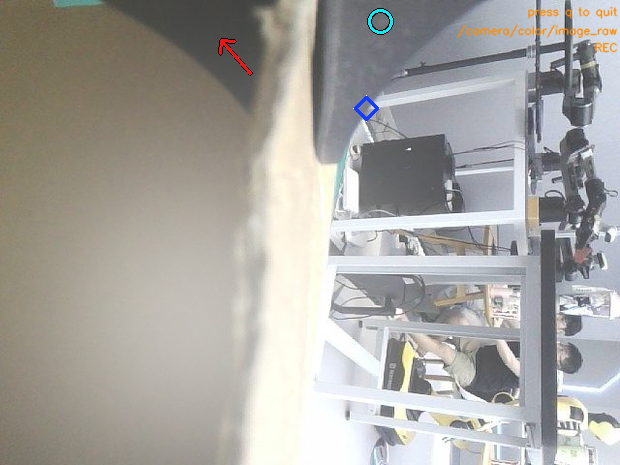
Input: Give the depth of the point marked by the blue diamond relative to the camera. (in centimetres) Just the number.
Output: 8.9
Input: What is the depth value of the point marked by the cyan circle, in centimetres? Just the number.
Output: 6.3
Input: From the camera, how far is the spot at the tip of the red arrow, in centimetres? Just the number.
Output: 6.6
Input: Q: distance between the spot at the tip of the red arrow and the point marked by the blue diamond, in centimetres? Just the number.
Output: 3.2
